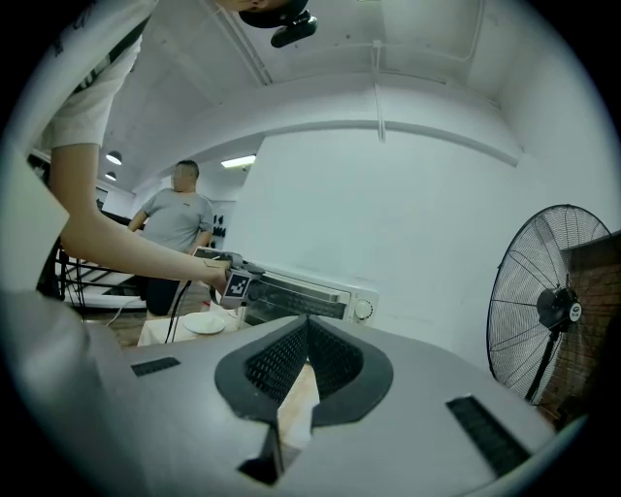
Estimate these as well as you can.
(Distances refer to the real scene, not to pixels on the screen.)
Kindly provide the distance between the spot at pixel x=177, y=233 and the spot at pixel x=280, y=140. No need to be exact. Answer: 42 inches
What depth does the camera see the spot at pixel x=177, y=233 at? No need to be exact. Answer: Its depth is about 32 inches.
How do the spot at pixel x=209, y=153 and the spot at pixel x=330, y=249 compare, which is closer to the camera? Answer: The spot at pixel x=330, y=249 is closer to the camera.
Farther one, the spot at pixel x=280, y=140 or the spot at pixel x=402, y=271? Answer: The spot at pixel x=280, y=140 is further away.
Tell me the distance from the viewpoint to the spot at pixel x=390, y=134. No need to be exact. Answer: Around 31 inches.
